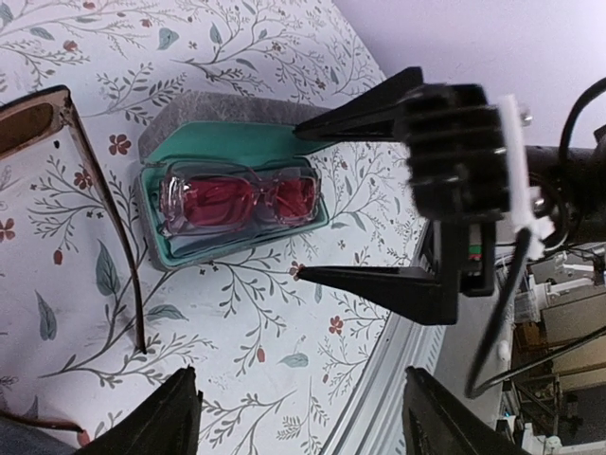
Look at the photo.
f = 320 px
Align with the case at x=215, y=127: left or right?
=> It's left for the case at x=215, y=127.
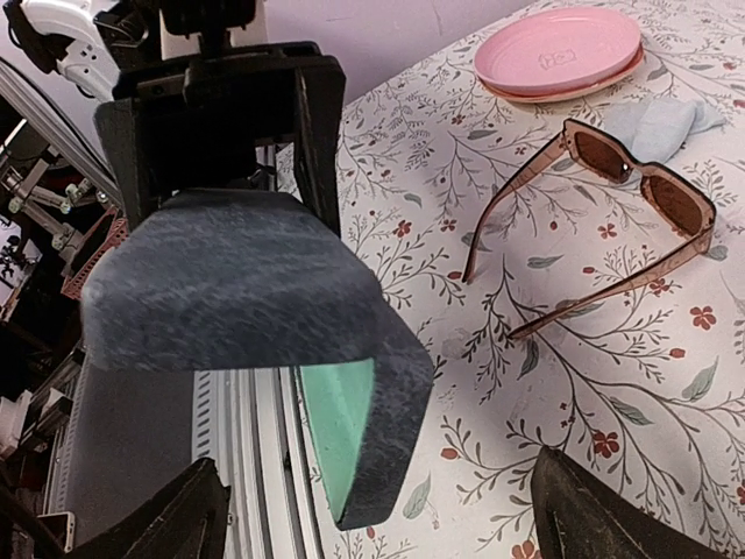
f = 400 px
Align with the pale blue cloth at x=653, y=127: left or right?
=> It's right for the pale blue cloth at x=653, y=127.
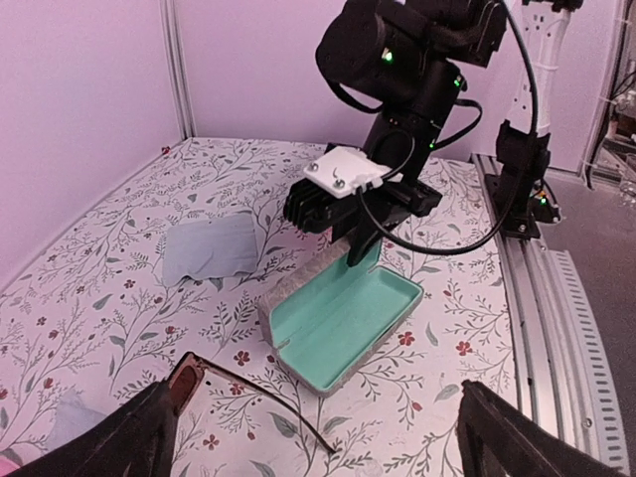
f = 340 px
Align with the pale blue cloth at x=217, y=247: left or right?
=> It's left for the pale blue cloth at x=217, y=247.
